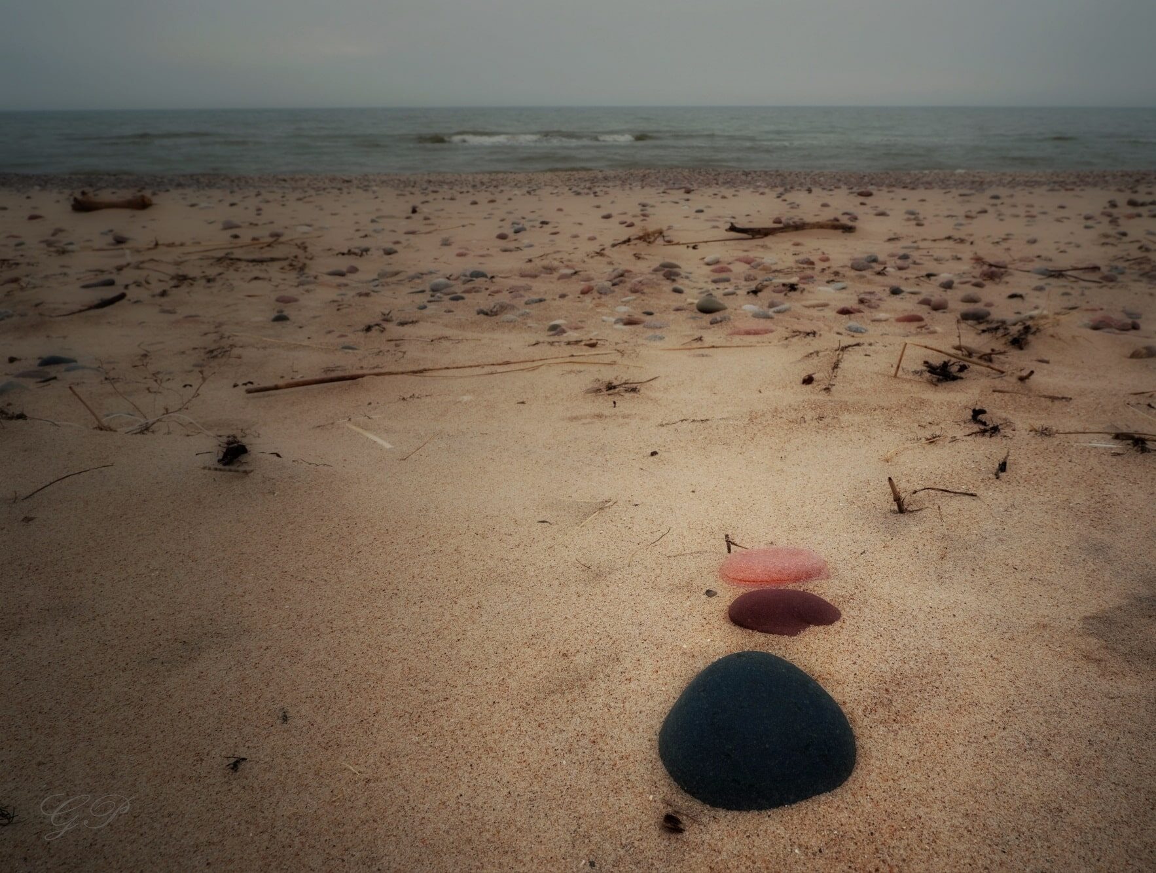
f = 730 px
nearer to lens (the driftwood near (x=408, y=372) / the pink stone near (x=772, y=566))	the pink stone
true width of the smooth round stone near (x=755, y=735)	80 mm
the pink stone near (x=772, y=566) length estimate	74 mm
the driftwood near (x=408, y=372) length	402 mm
the maroon stone near (x=781, y=611) estimated length	72 mm
camera-to-smooth round stone near (x=755, y=735) distance	373 mm
the maroon stone near (x=781, y=611) depth value	467 mm
